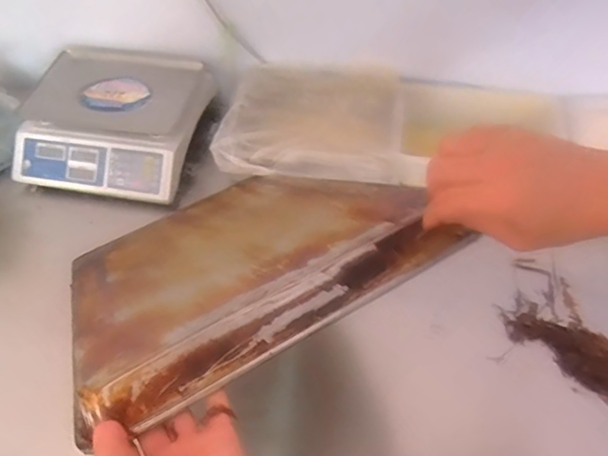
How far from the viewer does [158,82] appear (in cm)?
106.9

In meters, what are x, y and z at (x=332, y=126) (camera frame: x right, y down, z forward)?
(0.059, -0.212, 1.079)

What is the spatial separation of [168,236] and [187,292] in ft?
0.901

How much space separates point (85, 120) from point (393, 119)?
2.044 feet

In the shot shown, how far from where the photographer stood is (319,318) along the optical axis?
1.383 feet

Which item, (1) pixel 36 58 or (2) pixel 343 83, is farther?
(1) pixel 36 58

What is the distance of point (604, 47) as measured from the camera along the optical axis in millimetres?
1041

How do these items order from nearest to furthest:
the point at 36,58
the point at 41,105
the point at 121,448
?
the point at 121,448
the point at 41,105
the point at 36,58

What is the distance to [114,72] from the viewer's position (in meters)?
1.098

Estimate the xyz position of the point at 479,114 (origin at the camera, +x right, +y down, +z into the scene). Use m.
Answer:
(0.359, -0.232, 1.061)

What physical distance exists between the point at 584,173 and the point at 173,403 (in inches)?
13.72

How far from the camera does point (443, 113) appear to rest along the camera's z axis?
3.488 feet

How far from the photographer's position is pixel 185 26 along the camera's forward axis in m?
1.097

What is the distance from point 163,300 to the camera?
48.7 centimetres

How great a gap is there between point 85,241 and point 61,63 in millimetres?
402

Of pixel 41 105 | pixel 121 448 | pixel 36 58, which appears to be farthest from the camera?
pixel 36 58

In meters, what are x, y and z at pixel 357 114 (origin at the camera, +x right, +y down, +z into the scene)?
(0.113, -0.237, 1.082)

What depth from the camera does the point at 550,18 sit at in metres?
1.000

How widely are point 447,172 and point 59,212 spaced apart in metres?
0.873

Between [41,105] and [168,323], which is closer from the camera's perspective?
[168,323]

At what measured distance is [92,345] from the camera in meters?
0.444

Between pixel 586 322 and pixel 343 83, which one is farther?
pixel 343 83

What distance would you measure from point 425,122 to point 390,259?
686 millimetres
